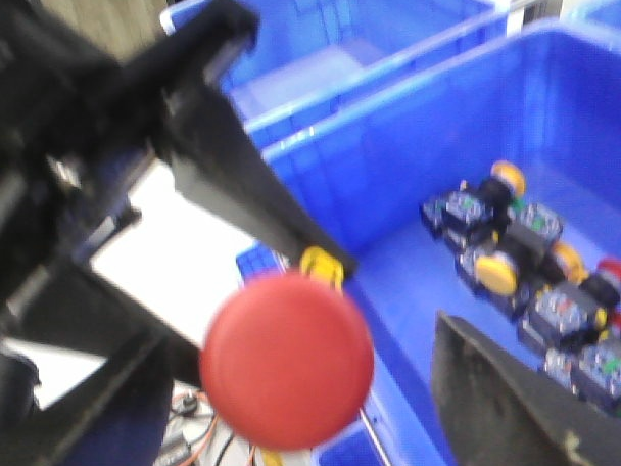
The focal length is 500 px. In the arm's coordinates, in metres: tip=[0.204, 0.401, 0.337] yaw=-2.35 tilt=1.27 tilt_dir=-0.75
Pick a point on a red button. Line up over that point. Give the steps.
Red button: pixel (288, 353)
Spot straight below the gripper: (304, 359)
Offset right in the picture ≈ -0.003 m
Offset up in the picture ≈ -0.004 m
Picture right, in the arm's axes = (cos(yaw), sin(yaw)) = (cos(-2.35), sin(-2.35)) = (-0.703, -0.711)
Picture up, in the arm's axes = (-sin(yaw), cos(yaw)) = (0.711, -0.703)
Move = offset right × picture right + offset up × picture up = -0.003 × (-0.703, -0.711) + (-0.004) × (0.711, -0.703) = (-0.001, 0.005) m
New position = tip + move = (0.204, 0.401) + (-0.001, 0.005) = (0.203, 0.406) m
Length of the move = √((-0.001)² + 0.005²) = 0.005 m
Lined up already (within 0.02 m)? 0.005 < 0.02, so yes
